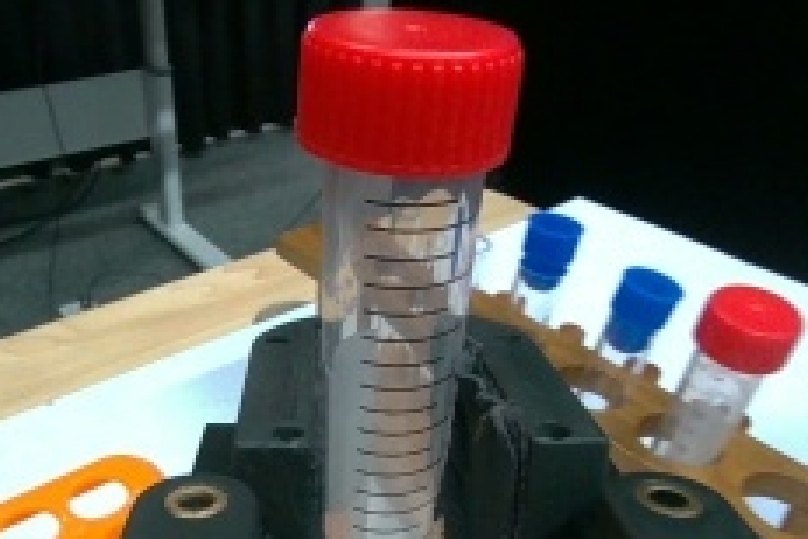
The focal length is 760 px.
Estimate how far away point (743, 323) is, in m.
0.167
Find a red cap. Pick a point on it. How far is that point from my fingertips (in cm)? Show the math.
Where the fingertips would meet: pixel (379, 409), depth ≈ 11.4 cm
Red cap: pixel (410, 71), depth ≈ 5.5 cm
Ahead = object depth - fingertip depth = 5.5 - 11.4 = -5.9 cm
Right of the fingertips ≈ -0.3 cm
Down from the fingertips ≈ -2.8 cm
Straight-line distance = √(ahead² + right² + down²) = √((-5.9)² + (-0.3)² + (-2.8)²) = 6.5 cm
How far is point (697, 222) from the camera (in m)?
1.050
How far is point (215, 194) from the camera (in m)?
2.086
